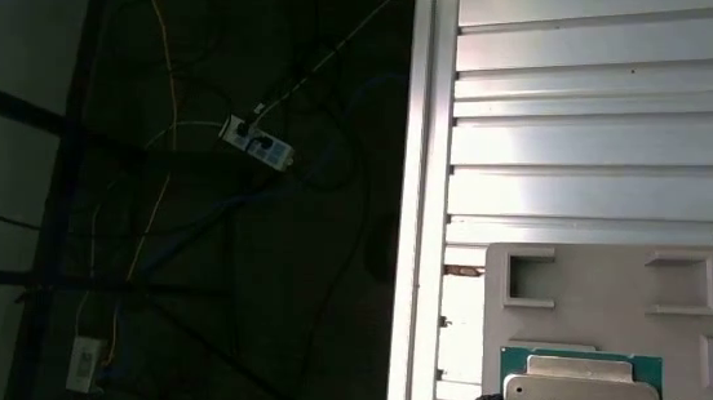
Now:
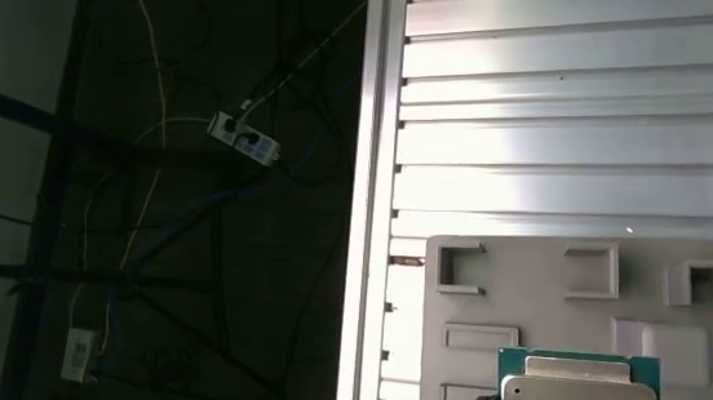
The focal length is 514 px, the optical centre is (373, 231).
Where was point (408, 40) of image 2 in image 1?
[461, 31]
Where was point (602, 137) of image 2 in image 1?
[682, 136]
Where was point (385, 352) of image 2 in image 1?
[440, 372]
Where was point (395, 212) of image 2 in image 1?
[449, 217]
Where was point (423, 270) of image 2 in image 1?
[482, 281]
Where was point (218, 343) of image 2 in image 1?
[229, 354]
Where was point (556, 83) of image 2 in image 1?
[626, 77]
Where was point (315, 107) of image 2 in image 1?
[331, 111]
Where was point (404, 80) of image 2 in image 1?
[458, 74]
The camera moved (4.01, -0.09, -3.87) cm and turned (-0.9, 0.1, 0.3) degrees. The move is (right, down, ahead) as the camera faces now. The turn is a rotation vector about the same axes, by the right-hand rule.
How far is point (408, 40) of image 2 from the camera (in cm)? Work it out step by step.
Same point in image 1: (461, 31)
Lens distortion: small
Without the rotation = (461, 31) rotated by (0.9, -0.1, -0.3) degrees = (460, 21)
Shift in x = 460 - 408 = 52 px
Pixels from centre = 460 - 373 = 87 px
Depth = (focal length · move right - pixels from centre · move ahead) / shift = (514 · 4.01 - 87 · (-3.87)) / 52 = (2061.14 - (-336.69)) / 52 = 2397.83 / 52 = 46.1 cm
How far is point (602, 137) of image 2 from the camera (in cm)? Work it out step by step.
Same point in image 1: (682, 136)
Lens distortion: small
Without the rotation = (682, 136) rotated by (0.9, -0.1, -0.3) degrees = (681, 126)
Shift in x = 681 - 602 = 79 px
Pixels from centre = 681 - 373 = 308 px
Depth = (focal length · move right - pixels from centre · move ahead) / shift = (514 · 4.01 - 308 · (-3.87)) / 79 = (2061.14 - (-1191.96)) / 79 = 3253.1 / 79 = 41.2 cm
